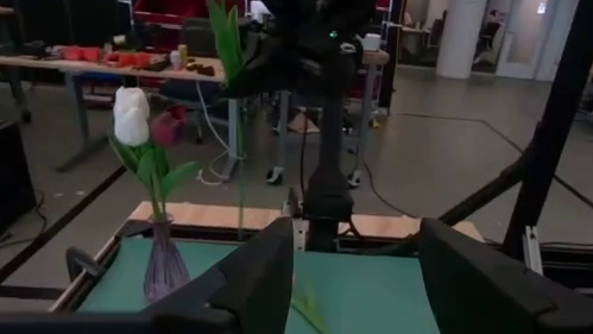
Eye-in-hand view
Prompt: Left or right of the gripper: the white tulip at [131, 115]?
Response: Left.

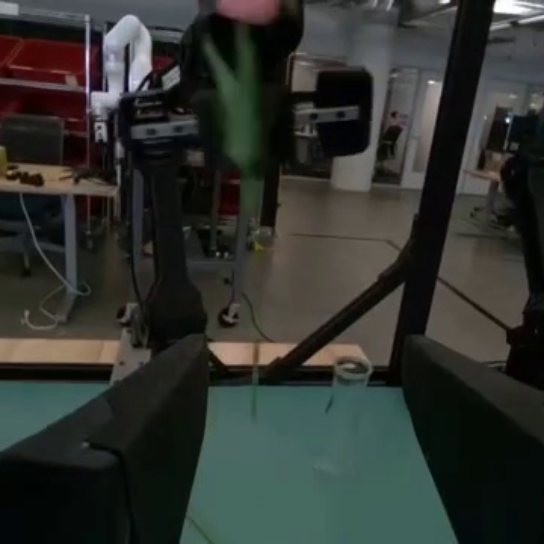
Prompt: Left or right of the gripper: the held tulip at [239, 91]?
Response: Left.

